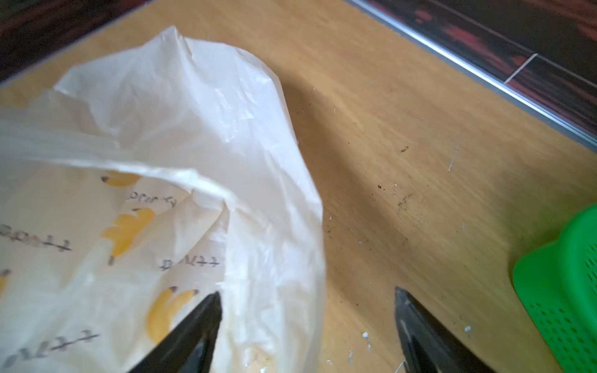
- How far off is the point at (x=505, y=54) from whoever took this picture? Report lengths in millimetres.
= 337
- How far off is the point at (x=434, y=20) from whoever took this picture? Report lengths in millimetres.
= 379
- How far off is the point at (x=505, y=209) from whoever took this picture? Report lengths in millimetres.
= 269
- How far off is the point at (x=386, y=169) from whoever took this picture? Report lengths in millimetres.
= 292
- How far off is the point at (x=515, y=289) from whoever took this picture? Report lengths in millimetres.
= 237
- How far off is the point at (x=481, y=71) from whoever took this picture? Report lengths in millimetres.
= 360
